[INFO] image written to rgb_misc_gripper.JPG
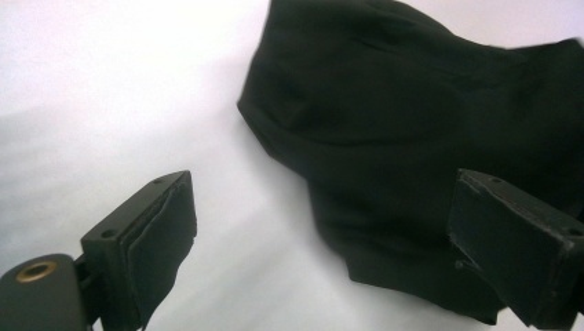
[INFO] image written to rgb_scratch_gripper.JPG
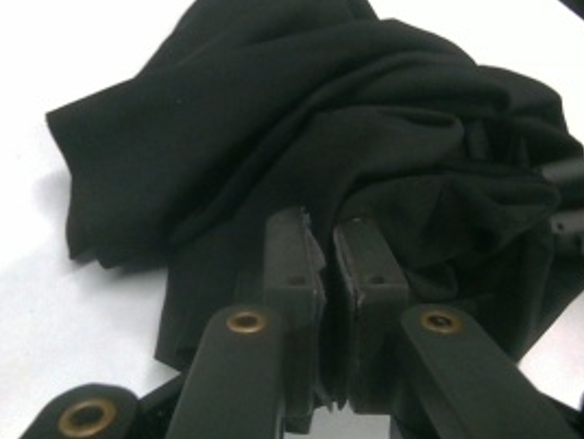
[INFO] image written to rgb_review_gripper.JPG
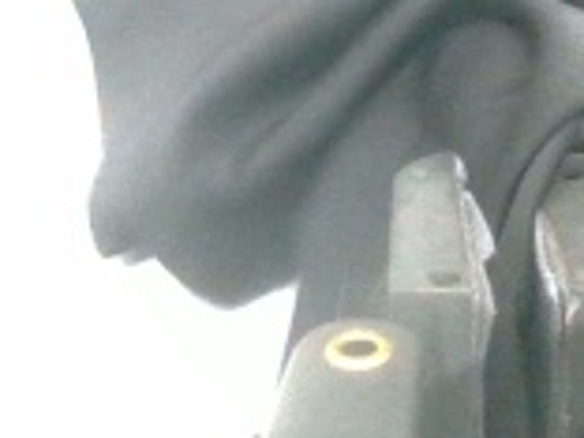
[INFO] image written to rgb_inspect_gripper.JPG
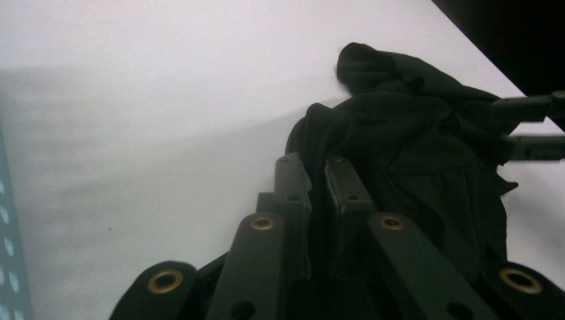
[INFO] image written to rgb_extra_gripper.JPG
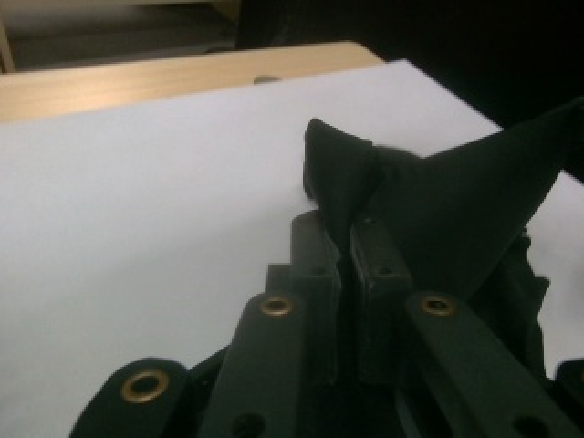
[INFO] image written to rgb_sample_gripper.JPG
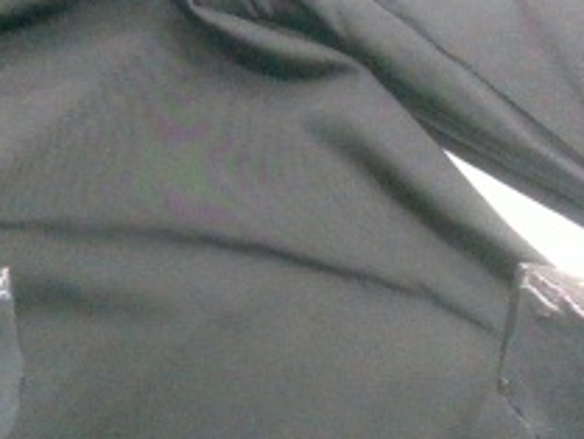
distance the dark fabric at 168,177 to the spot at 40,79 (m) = 0.05
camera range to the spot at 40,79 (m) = 0.17
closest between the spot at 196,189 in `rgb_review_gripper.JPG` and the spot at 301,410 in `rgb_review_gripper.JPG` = spot at 301,410 in `rgb_review_gripper.JPG`
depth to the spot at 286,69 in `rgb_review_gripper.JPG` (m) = 0.13
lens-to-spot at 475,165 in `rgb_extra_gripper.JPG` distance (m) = 0.21
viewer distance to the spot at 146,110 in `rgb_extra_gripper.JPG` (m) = 0.36
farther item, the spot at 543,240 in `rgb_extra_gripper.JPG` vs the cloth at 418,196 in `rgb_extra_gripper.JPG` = spot at 543,240 in `rgb_extra_gripper.JPG`
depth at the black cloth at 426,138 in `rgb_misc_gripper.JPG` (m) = 0.18
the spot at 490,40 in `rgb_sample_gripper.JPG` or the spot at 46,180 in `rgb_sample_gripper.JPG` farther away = spot at 490,40 in `rgb_sample_gripper.JPG`
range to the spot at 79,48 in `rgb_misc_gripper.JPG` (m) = 0.22
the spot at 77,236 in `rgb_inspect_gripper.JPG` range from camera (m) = 0.15
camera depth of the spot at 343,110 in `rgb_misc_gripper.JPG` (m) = 0.19
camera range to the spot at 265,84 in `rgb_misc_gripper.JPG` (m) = 0.20
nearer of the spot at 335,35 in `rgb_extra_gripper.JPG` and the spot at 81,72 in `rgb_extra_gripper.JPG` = spot at 81,72 in `rgb_extra_gripper.JPG`
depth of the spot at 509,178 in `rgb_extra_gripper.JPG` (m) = 0.21
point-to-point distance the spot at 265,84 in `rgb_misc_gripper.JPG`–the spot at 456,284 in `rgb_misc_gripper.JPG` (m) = 0.16
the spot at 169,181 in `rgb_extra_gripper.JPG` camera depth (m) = 0.31
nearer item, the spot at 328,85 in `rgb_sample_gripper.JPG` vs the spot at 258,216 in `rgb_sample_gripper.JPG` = spot at 258,216 in `rgb_sample_gripper.JPG`
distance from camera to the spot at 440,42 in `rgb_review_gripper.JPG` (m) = 0.13
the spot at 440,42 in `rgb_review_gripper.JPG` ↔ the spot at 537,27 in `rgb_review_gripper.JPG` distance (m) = 0.02
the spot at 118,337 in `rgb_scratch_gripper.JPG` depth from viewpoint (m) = 0.16
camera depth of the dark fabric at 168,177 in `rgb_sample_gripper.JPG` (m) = 0.16
